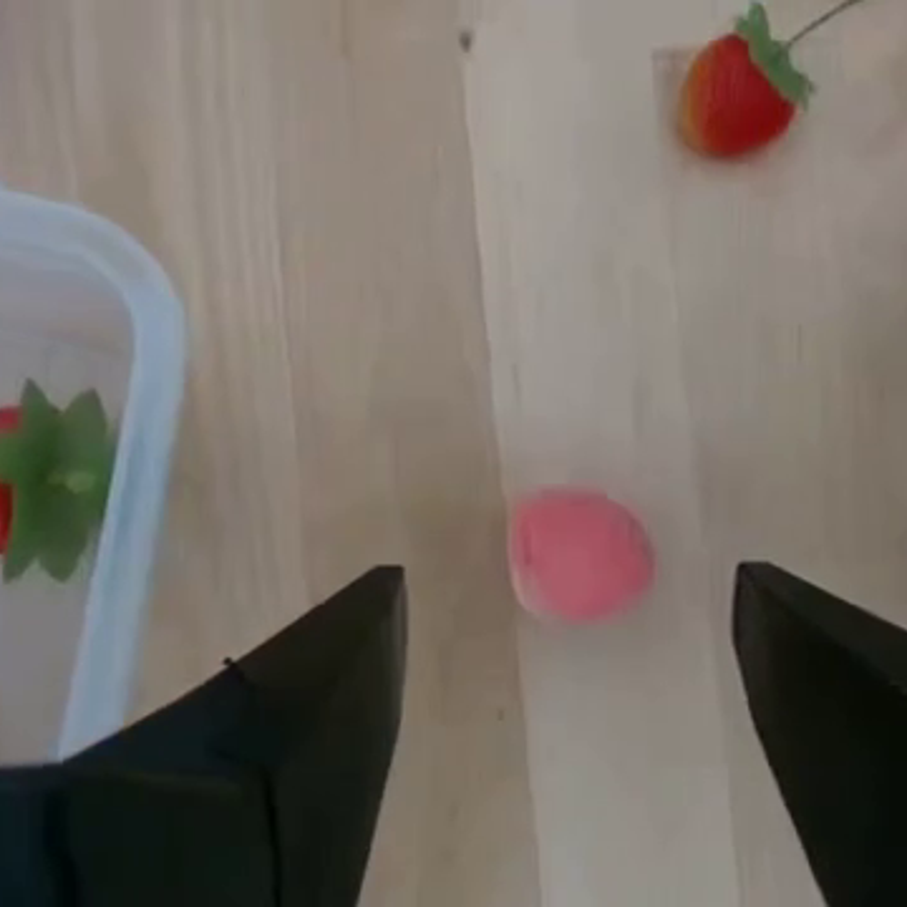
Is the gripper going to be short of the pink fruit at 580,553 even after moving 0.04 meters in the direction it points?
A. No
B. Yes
B.
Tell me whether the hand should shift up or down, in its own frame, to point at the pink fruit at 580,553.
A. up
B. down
B.
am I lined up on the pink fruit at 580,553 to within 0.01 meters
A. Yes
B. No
B.
